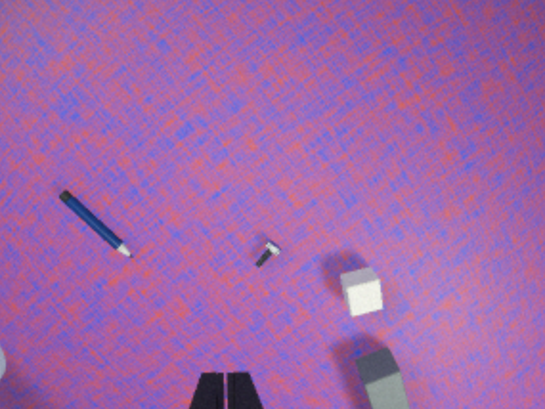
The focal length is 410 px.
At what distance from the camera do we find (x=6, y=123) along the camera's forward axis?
315 mm

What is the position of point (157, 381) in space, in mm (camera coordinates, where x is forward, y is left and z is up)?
(392, 119, -185)

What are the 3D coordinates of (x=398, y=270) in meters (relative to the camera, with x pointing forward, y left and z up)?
(0.377, -0.121, -0.060)

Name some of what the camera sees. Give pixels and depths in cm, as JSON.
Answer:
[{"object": "cube", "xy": [362, 291], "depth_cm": 34.7}, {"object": "block", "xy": [387, 398], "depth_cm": 36.4}, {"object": "bolt", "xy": [268, 253], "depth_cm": 35.4}, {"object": "pen", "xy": [94, 222], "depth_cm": 33.5}]

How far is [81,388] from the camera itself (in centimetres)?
38.9

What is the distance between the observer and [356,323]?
389 millimetres

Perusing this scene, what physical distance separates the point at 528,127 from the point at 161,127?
0.343 meters

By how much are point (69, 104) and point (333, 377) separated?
0.370m

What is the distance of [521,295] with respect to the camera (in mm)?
397

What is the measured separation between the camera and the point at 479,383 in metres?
0.425

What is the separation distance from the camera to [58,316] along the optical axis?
365 mm

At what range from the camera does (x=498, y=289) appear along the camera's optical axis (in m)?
0.392

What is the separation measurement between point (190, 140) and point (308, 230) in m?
0.128

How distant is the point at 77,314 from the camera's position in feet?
1.201
